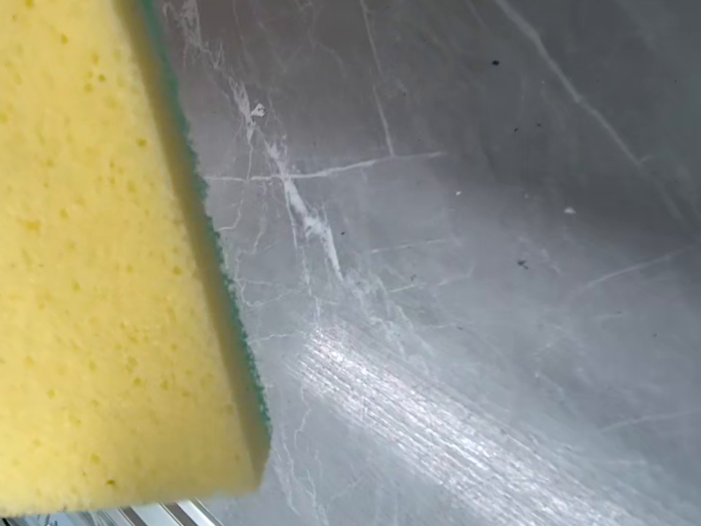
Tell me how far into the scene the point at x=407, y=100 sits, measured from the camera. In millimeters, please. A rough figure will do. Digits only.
227
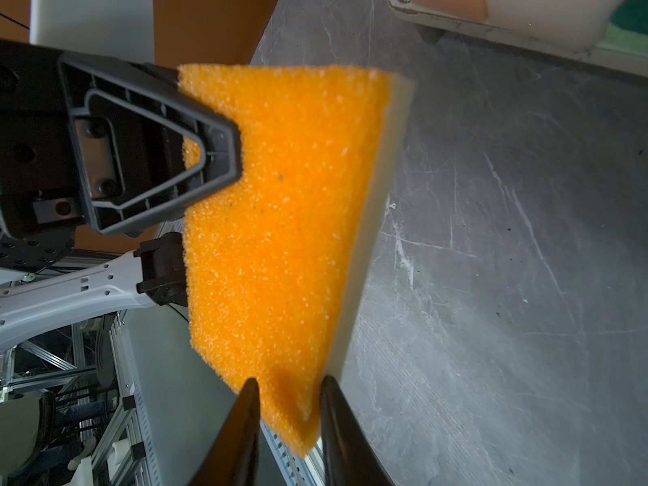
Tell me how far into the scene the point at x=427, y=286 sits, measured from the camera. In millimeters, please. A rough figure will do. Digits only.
286
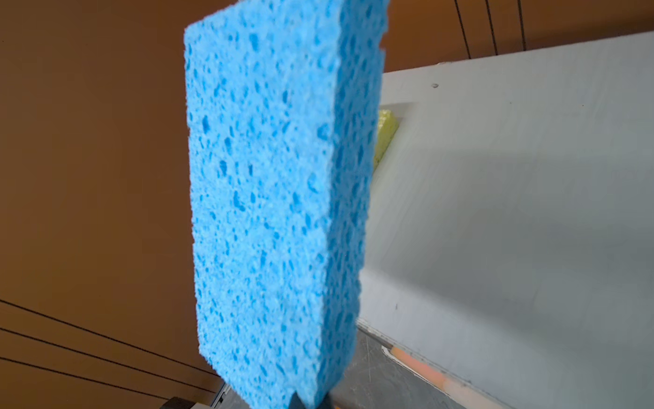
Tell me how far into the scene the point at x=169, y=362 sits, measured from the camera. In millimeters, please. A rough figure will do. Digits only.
617
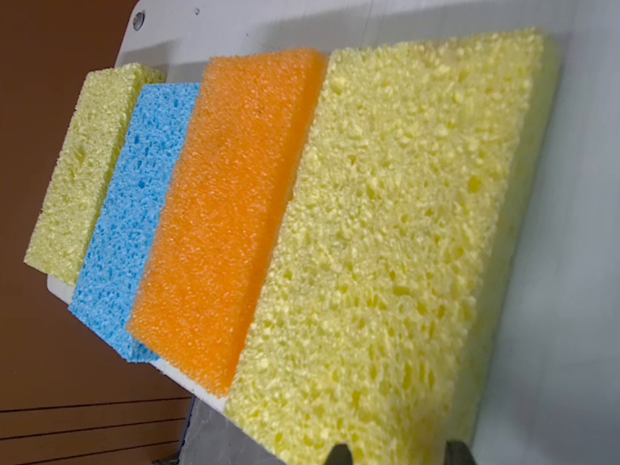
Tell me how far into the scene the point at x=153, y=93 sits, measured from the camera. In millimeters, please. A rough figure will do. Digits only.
249
